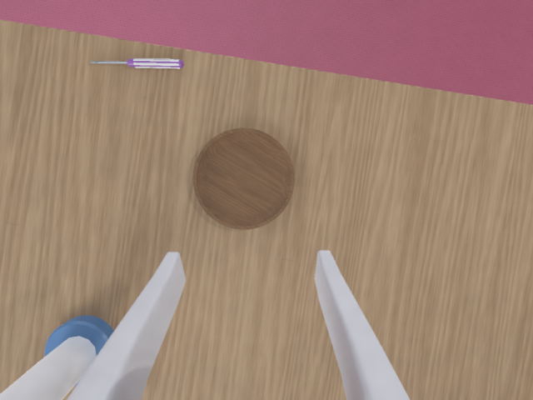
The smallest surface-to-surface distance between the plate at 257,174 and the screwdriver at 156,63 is 0.107 metres.
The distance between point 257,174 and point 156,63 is 0.204 metres.
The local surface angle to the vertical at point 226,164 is 90 degrees.
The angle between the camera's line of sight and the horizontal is 87 degrees.
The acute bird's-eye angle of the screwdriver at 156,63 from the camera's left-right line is 0 degrees.
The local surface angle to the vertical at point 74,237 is 90 degrees.
